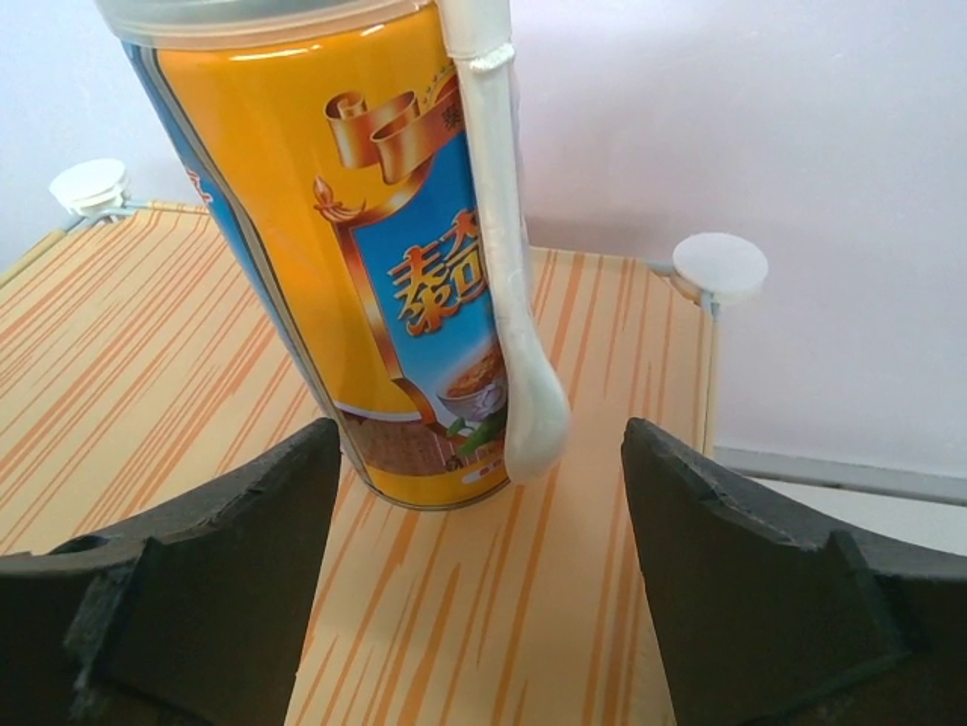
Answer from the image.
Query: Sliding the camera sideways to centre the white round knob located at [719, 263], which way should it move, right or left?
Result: right
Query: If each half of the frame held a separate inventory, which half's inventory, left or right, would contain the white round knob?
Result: right
